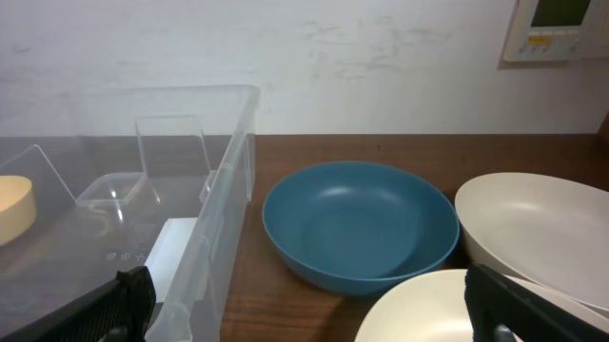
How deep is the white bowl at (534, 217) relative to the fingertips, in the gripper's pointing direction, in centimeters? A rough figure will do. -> 25 centimeters.
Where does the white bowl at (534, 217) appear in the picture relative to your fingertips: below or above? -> Above.
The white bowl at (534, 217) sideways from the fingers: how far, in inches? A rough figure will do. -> 11 inches to the right.
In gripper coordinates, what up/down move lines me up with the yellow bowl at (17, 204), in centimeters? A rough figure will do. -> 11 centimeters down.
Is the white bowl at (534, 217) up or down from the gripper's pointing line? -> Down.
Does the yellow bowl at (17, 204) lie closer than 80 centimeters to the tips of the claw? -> Yes.
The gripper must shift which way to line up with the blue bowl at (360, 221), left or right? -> Right.
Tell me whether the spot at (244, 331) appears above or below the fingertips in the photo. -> Below.
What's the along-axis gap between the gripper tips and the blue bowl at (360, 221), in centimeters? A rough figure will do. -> 25 centimeters.
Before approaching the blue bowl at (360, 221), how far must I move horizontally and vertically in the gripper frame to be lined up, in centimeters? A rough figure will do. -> 7 centimeters to the right and 14 centimeters down.
